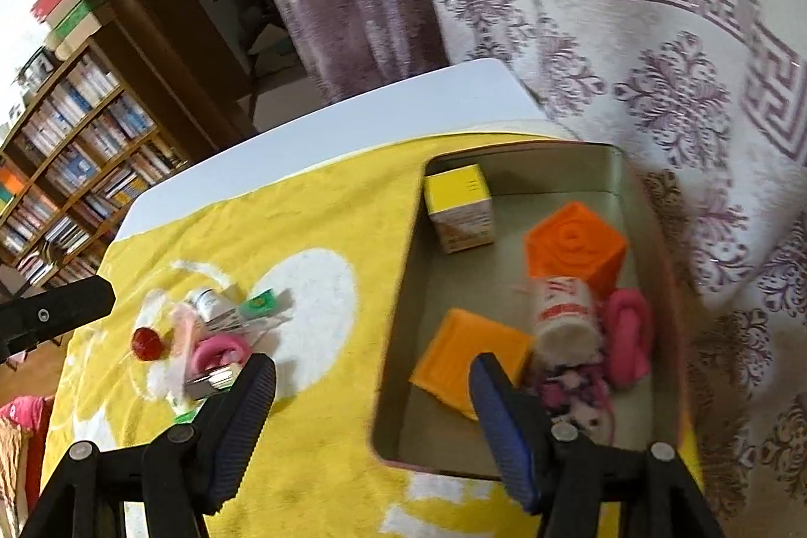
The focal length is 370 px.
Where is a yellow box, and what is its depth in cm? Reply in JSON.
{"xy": [460, 207], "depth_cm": 26.5}
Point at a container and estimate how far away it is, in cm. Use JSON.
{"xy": [522, 156], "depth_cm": 28.2}
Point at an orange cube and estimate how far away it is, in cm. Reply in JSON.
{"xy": [576, 246], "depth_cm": 21.1}
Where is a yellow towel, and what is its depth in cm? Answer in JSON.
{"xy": [319, 515], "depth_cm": 21.9}
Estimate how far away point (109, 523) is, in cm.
5.2
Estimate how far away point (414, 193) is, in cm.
36.8
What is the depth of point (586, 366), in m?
0.18
